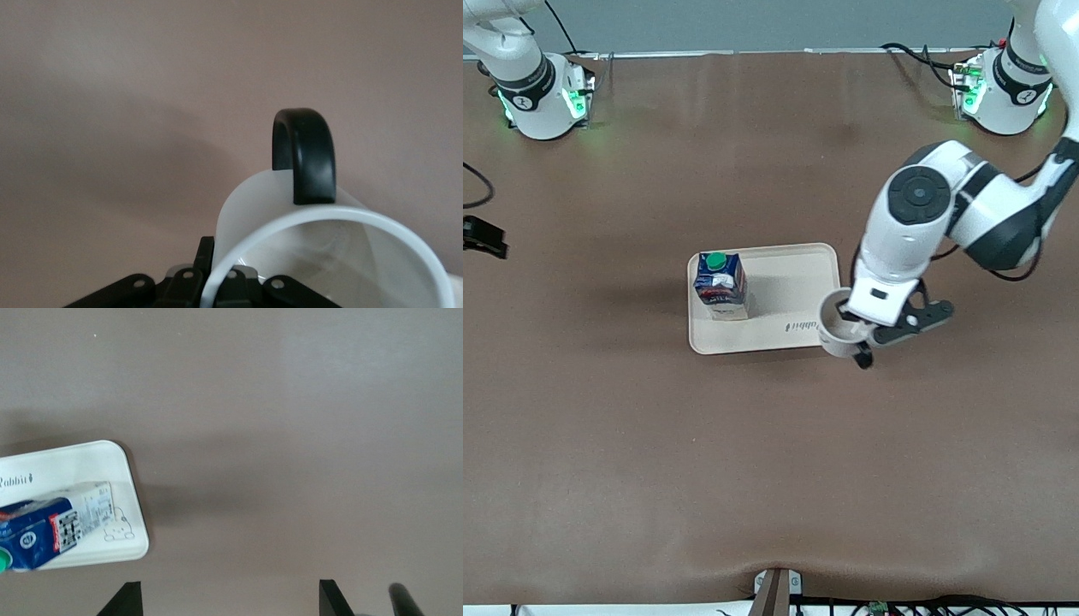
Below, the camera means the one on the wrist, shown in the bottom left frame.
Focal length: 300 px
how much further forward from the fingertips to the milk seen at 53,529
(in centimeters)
21.9

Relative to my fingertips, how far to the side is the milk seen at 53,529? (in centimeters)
24.0 to the left

